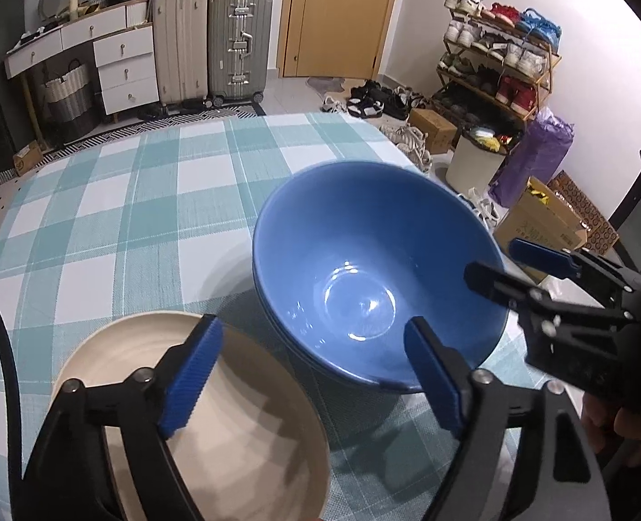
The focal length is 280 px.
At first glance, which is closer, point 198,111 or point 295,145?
point 295,145

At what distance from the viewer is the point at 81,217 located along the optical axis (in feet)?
1.00

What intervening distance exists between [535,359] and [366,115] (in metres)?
2.04

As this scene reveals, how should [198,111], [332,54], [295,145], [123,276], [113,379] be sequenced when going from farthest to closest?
[332,54] → [198,111] → [295,145] → [123,276] → [113,379]

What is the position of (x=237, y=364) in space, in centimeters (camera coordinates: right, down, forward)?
(-7.1, 9.1, 22.3)

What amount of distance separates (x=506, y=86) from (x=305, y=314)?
188.4 centimetres

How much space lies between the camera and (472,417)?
0.06 m

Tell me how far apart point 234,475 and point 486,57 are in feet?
7.03

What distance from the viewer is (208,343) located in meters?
0.10

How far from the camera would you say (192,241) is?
1.044 ft

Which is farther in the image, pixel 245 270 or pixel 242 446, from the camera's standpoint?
pixel 245 270

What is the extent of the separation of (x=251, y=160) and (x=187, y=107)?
1686 mm

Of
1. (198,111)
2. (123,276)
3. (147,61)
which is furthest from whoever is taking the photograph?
(198,111)

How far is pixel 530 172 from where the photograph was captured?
1233 millimetres

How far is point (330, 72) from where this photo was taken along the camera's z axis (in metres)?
2.36

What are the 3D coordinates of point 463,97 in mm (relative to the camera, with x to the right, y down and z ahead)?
(1101, -1212, 1637)

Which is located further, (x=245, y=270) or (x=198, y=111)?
(x=198, y=111)

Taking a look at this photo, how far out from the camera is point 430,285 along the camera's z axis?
250mm

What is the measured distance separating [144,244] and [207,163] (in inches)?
7.36

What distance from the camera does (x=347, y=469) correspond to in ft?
0.64

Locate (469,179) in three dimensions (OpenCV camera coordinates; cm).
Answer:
(81.7, -42.6, 131.0)

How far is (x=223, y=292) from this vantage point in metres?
0.29

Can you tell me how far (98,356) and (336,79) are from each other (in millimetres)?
2911
